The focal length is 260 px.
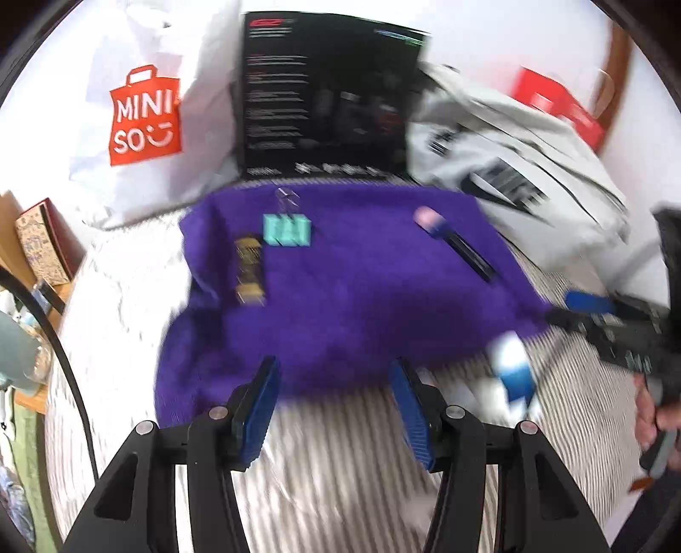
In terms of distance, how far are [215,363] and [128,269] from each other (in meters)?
0.177

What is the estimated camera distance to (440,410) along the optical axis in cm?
7.6

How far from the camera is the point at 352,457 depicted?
159 millimetres

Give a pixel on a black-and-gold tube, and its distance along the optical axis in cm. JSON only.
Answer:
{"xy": [250, 272], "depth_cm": 22.1}

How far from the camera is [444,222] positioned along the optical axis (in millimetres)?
288

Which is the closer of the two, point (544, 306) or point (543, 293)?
point (544, 306)

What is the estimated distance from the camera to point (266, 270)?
0.236 m

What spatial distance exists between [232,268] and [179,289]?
0.190 ft

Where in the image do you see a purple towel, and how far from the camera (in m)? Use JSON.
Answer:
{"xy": [340, 297], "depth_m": 0.228}

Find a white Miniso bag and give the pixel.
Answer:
(144,114)

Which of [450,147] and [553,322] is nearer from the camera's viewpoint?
[553,322]

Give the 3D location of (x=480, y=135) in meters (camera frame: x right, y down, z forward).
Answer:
(0.200, -0.222, 0.273)

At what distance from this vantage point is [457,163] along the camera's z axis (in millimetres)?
296

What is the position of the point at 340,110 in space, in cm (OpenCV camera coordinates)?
(0.5, -22.3, 25.9)

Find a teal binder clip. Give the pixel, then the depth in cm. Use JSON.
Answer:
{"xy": [287, 231], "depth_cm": 24.8}

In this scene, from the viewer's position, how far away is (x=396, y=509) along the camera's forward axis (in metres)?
0.137

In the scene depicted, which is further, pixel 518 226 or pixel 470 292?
pixel 518 226

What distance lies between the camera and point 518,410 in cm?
16.3

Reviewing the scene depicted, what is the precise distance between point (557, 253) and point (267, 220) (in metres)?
0.387

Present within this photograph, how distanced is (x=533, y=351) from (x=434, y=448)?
0.249 metres

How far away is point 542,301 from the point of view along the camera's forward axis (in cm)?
21.7
